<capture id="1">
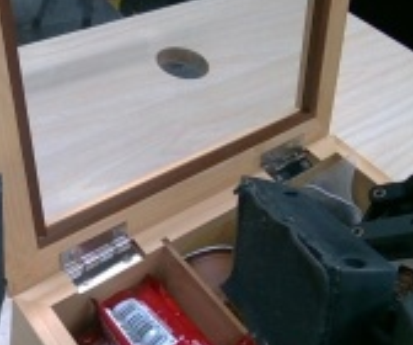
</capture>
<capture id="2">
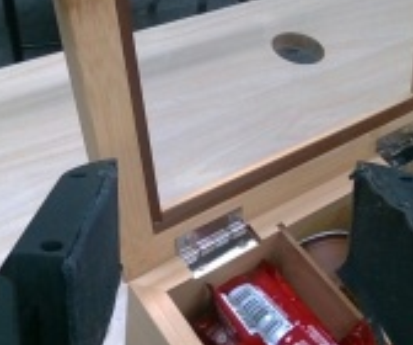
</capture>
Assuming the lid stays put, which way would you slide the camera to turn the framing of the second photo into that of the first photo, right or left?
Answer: Right
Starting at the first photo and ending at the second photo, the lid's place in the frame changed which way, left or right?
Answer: Right
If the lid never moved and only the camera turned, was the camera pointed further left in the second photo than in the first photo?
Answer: Yes
